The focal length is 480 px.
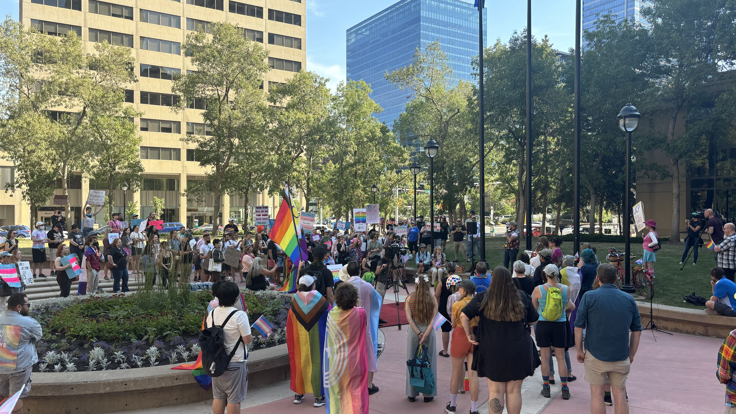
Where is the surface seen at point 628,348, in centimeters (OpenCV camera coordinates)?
(263, 143, 480)

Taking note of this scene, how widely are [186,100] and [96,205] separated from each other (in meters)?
14.7

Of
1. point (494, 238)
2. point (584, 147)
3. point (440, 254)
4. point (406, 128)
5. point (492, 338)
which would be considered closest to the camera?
point (492, 338)

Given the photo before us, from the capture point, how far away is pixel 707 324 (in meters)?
9.15

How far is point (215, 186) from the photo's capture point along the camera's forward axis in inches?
1480

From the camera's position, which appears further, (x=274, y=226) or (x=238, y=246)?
(x=238, y=246)

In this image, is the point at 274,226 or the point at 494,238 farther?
the point at 494,238

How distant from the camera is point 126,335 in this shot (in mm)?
7461

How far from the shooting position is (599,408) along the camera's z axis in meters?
4.86

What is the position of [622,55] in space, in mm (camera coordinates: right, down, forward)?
(14278, -8493, 26703)

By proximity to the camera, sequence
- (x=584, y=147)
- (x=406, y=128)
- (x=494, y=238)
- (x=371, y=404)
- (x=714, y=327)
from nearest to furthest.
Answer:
(x=371, y=404), (x=714, y=327), (x=584, y=147), (x=494, y=238), (x=406, y=128)

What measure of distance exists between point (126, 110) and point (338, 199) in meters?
17.2

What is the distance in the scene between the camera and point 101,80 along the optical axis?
32.8 meters

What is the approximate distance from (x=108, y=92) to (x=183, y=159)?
22970 mm

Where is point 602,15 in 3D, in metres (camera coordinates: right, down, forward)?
(14.83, -12.10, 30.14)

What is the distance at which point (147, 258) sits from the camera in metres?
10.4

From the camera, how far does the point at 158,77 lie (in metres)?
52.4

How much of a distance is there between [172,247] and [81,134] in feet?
82.9

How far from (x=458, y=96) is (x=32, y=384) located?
3512 cm

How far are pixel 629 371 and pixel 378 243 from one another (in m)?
12.0

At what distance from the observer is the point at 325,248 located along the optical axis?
7.68 meters

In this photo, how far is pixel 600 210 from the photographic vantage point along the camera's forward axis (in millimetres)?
39062

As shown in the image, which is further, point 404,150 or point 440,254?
point 404,150
